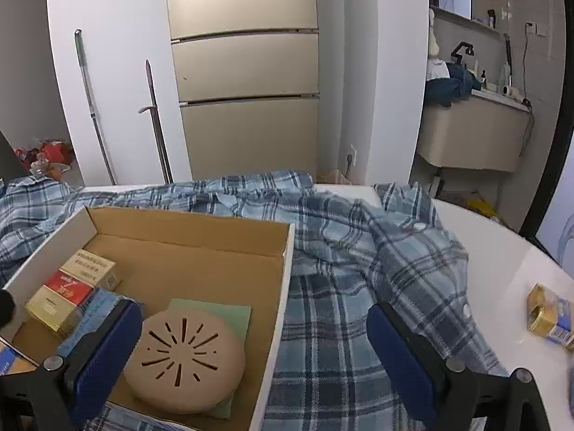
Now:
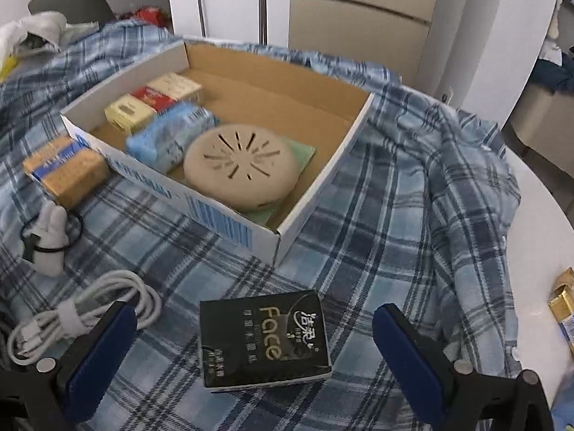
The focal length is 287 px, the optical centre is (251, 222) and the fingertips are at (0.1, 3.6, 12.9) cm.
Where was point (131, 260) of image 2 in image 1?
out of view
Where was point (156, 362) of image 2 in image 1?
out of view
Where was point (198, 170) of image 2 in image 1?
[141, 382]
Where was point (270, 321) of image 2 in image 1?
out of view
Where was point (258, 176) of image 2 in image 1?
[205, 373]
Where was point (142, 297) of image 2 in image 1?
out of view
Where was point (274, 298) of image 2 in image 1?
out of view
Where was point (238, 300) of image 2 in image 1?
out of view
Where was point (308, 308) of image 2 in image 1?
out of view
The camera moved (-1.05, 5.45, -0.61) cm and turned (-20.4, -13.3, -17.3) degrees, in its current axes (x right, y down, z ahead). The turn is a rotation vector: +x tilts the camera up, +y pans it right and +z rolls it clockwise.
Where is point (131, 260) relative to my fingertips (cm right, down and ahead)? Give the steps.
In image 1: out of view, so can't triangulate
Depth ≈ 17.9 cm
Right of the camera ≈ -8.1 cm
Down from the camera ≈ 2.5 cm
From the fingertips = (right, down, depth) − fingertips = (-8.1, 2.5, 17.9) − (0.1, 3.6, 12.9) = (-8.2, -1.1, 5.0) cm
Is that point where the fingertips would close? no
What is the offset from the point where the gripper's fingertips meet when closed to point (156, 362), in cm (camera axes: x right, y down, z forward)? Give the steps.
In image 1: out of view, so can't triangulate
Depth ≈ 14.3 cm
Right of the camera ≈ -5.4 cm
Down from the camera ≈ 7.9 cm
From the fingertips = (right, down, depth) − fingertips = (-5.4, 7.9, 14.3) − (0.1, 3.6, 12.9) = (-5.5, 4.3, 1.4) cm
Is that point where the fingertips would close? no
